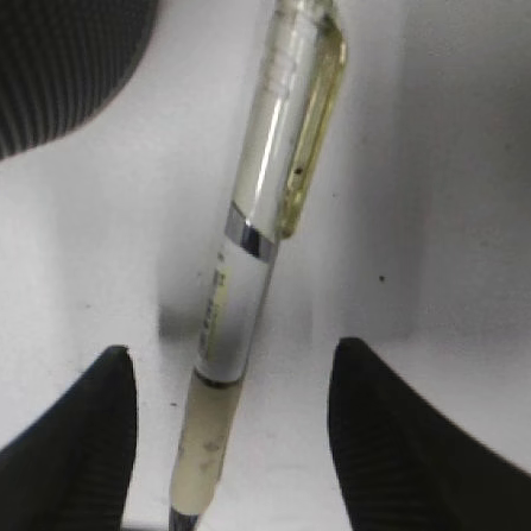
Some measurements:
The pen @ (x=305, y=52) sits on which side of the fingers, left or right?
The pen @ (x=305, y=52) lies to the gripper's right.
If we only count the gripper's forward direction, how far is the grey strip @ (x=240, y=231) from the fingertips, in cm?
The grey strip @ (x=240, y=231) lies ahead of the gripper tips, along the gripper axis, by 1.7 cm.
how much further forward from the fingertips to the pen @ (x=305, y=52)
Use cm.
Depth-wise, along the approach, the pen @ (x=305, y=52) lies in front of the fingers by 2.4 cm.
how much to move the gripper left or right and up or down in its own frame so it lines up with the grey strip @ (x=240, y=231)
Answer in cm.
The sideways and vertical offset from the gripper's axis to the grey strip @ (x=240, y=231) is 0.2 cm to the right and 2.8 cm up.
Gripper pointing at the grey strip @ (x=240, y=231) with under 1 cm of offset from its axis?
no
